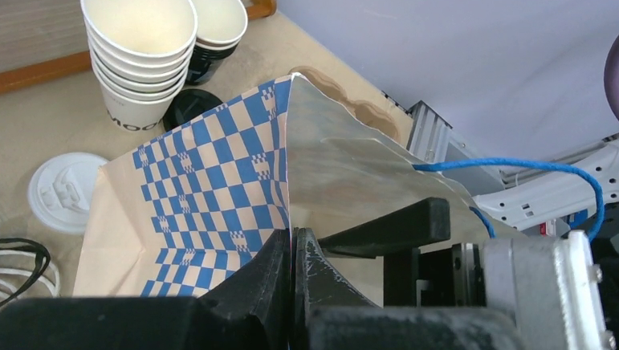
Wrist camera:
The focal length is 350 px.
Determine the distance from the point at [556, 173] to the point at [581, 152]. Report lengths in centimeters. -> 34.0 cm.
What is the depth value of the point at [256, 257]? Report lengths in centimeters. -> 10.6 cm.
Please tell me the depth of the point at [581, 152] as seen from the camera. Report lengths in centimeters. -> 66.9 cm.
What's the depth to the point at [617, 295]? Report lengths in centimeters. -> 17.2 cm.
